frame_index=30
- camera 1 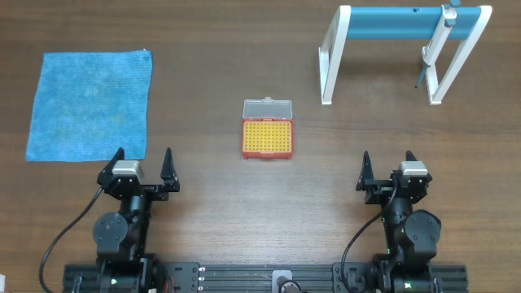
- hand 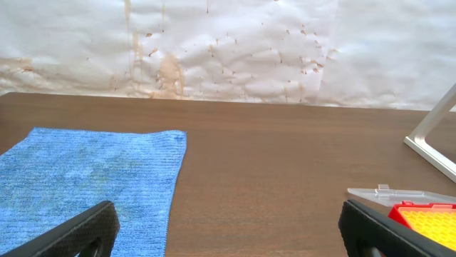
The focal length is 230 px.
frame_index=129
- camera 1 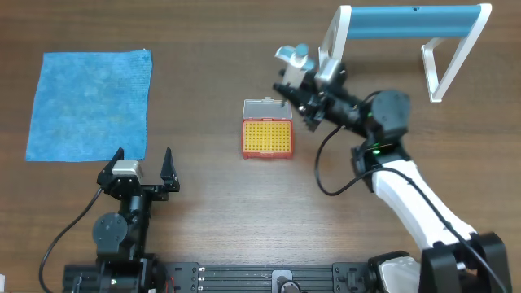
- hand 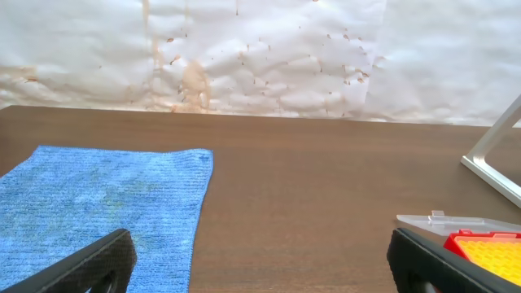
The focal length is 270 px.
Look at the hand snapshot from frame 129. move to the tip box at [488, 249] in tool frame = Right: 21 centimeters, down: 12 centimeters, forward: 12 centimeters.
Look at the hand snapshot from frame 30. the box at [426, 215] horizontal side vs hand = Right.
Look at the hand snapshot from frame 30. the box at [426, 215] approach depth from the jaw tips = 12 centimeters.
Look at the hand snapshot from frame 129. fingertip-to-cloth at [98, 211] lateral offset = Left: 21 centimeters.
